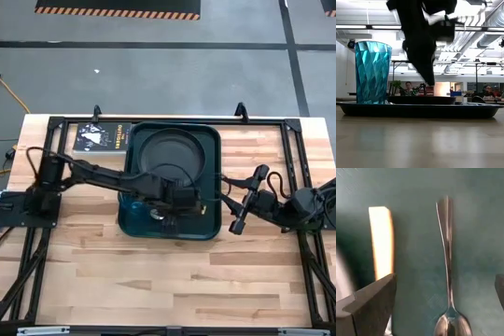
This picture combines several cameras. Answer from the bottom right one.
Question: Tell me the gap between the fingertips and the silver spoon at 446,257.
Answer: approximately 0.051 m

